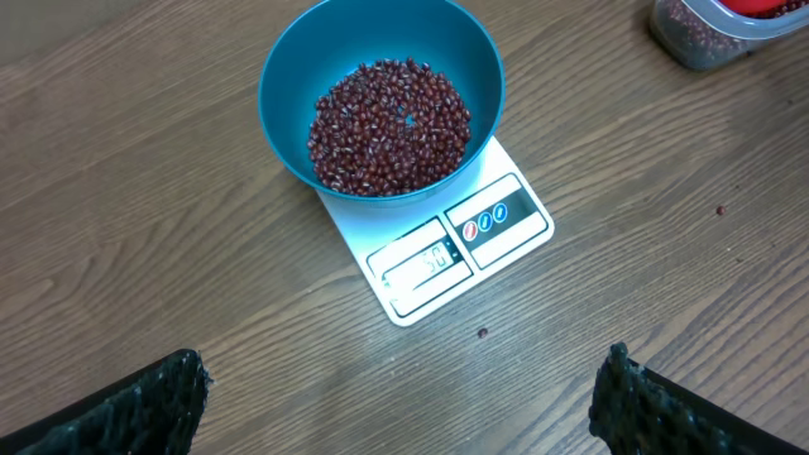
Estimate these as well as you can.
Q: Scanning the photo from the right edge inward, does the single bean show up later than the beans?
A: no
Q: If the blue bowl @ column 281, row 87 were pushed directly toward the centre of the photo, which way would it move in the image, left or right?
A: right
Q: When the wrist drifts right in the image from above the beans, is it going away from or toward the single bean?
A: toward
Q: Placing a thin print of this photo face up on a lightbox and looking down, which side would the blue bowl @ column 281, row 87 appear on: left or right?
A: left
